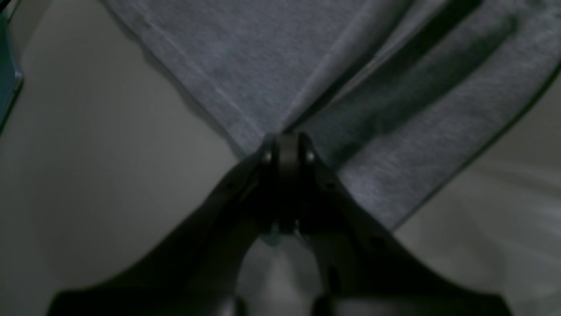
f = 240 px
Not the pixel distance, the real one: how far is the T-shirt at (262, 75) from the surface at (548, 82)? Use a full sentence. The Euclidean distance from the T-shirt at (262, 75) to the surface at (548, 82) measures 16.6 centimeters.
Give the depth of the T-shirt at (262, 75) relative to the camera. Use a full sentence. Measured from the camera, the T-shirt at (262, 75) is 17.9 centimeters away.
Where along the depth axis is the surface at (165, 160), counting from the camera? Tell me briefly. The surface at (165, 160) is at a depth of 20.7 centimeters.
Estimate the distance between the camera and the surface at (548, 82). Use a full sentence. The range from the camera to the surface at (548, 82) is 12.2 centimeters.
Quick one: the surface at (243, 38) nearer the lens than the surface at (534, 196)? (yes/no) no
the depth at the surface at (58, 172)? Use a full sentence. Seen from the camera, the surface at (58, 172) lies at a depth of 25.0 centimeters.
From where the camera stands, is the surface at (10, 220) or the surface at (432, 113) closer? Use a full sentence. Comparing the surface at (10, 220) with the surface at (432, 113), the nearer to the camera is the surface at (432, 113).
Please compute the straight-line distance between the surface at (165, 160) and the surface at (58, 172). Use a full sentence. As the crow flies, the surface at (165, 160) to the surface at (58, 172) is 14.4 centimeters.
